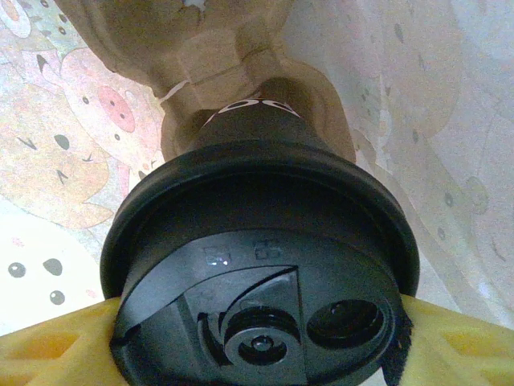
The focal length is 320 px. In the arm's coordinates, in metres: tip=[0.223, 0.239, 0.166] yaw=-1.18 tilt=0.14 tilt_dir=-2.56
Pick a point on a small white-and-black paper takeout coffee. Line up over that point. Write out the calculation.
Small white-and-black paper takeout coffee: pixel (257, 233)
Spot straight below the gripper: (258, 313)
Offset right in the image ≈ 0.000 m
Offset up in the image ≈ 0.039 m
Image right, in the arm's axes = (cos(yaw), sin(yaw)) = (cos(-1.18), sin(-1.18)) = (0.381, -0.925)
Image up, in the arm's axes = (-sin(yaw), cos(yaw)) = (0.925, 0.381)
Move = offset right * image right + offset up * image up = 0.000 * (0.381, -0.925) + 0.039 * (0.925, 0.381) = (0.036, 0.015) m
Goal = tip + move = (0.223, 0.239) + (0.036, 0.015) = (0.259, 0.254) m
Length of the move = sqrt(0.036^2 + 0.015^2) = 0.039 m
Lined up to begin with (within 0.02 m)? 0.039 >= 0.02, so no
